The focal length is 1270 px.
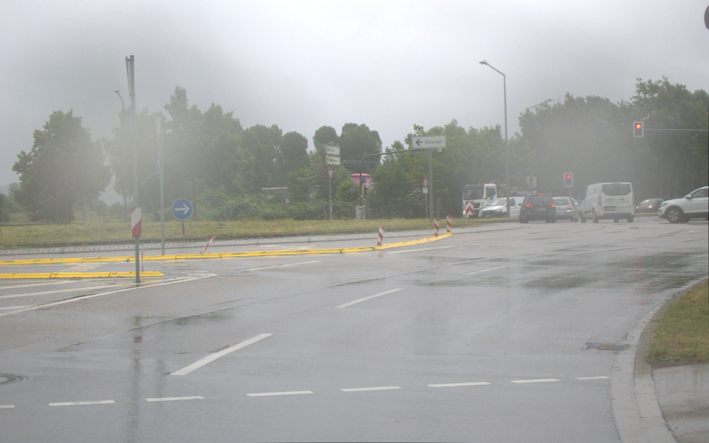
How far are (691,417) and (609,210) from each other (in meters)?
54.8

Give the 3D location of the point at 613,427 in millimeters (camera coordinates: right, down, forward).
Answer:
(1713, 1371, 8292)

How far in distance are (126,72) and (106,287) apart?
351 centimetres

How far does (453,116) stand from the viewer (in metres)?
45.5

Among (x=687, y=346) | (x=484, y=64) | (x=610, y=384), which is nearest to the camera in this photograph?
(x=610, y=384)

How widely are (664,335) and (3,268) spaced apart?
51.2 feet

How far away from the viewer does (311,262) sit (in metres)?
25.2

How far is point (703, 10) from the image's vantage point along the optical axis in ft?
27.8

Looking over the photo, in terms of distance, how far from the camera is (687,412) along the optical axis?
872 cm

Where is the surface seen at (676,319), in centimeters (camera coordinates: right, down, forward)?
(348, 109, 1359)

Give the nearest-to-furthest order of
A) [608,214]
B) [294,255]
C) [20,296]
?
[20,296] → [294,255] → [608,214]

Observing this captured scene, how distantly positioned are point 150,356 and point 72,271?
211 cm

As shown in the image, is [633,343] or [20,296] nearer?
[633,343]

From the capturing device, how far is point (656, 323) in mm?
14172

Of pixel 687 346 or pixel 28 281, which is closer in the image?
pixel 687 346

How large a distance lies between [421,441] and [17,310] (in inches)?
372

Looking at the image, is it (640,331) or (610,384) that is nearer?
(610,384)

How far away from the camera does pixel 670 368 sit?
10720 millimetres

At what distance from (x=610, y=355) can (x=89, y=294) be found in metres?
8.89

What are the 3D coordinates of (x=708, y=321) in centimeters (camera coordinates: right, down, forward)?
(379, 110, 1344)

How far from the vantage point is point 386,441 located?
7790 millimetres

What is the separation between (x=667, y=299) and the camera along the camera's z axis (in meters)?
17.1

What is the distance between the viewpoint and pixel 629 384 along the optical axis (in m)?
10.0
